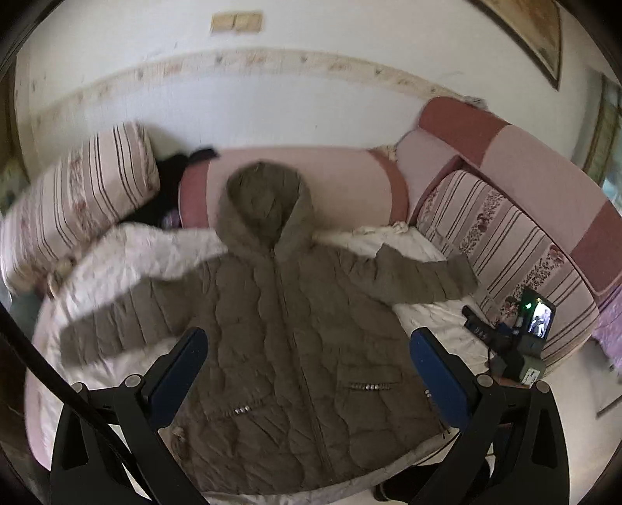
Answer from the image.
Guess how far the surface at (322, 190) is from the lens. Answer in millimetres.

Roughly 741 millimetres from the viewpoint.

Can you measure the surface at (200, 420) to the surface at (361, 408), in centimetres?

It comes to 29.4 centimetres.

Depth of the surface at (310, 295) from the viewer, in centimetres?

Approximately 57.7 centimetres.

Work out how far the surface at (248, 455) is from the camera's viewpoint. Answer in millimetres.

Roughly 287 millimetres.

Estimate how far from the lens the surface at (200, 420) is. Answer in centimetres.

31.8 centimetres or so.

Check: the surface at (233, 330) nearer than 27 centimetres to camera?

No.

